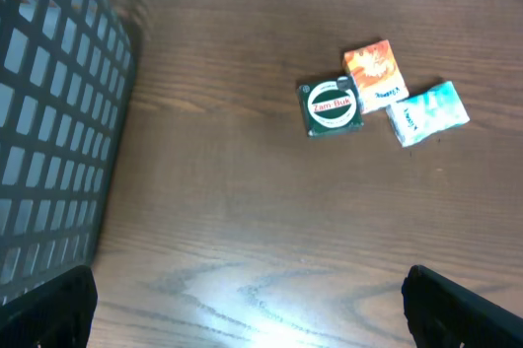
### How wide is the teal packet at pixel (428, 111), so I know how far to open the claw?
4.6 centimeters

### Jaw opening for the orange packet at pixel (374, 74)?
5.1 centimeters

### what is distance of the round green tin to the camera
37.1 centimeters

### distance from the teal packet at pixel (428, 111) to the orange packet at pixel (374, 74)?
7.3 centimeters

### Where along the depth axis is the orange packet at pixel (374, 74), counting from the camera?
37.0 centimeters

### What is the true length of the teal packet at pixel (428, 111), not its size in pixels?
7.7 centimeters

